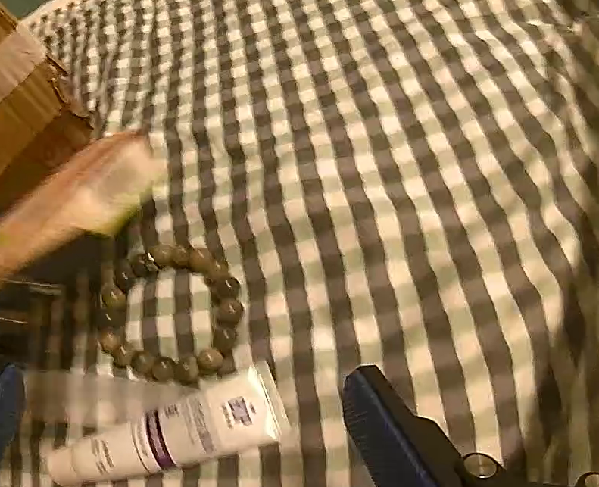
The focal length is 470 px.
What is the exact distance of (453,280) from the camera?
0.181m

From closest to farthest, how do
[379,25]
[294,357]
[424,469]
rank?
[424,469]
[294,357]
[379,25]

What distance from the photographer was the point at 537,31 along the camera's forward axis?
0.726 feet

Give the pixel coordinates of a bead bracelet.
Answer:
(171, 308)

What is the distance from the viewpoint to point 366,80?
0.246 meters

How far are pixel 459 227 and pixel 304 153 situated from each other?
86mm

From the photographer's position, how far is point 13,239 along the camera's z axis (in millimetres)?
169

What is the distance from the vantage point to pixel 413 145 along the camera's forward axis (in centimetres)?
22.1

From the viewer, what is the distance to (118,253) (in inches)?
9.50

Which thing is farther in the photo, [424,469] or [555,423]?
[555,423]

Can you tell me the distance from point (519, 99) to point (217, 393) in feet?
0.652

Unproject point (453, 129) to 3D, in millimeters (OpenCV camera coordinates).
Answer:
(78, -55, 217)

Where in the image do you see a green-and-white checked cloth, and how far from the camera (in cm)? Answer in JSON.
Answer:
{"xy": [451, 187], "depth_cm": 20.5}

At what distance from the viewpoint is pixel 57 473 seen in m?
0.179

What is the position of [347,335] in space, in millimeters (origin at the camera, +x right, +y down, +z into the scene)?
(21, 37, 187)

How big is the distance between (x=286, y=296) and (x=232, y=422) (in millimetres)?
59

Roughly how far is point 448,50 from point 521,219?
0.109m

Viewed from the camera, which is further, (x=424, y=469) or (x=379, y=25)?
(x=379, y=25)

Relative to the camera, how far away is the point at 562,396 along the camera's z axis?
14.3 centimetres

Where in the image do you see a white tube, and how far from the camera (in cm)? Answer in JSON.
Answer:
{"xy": [171, 433], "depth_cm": 17.9}
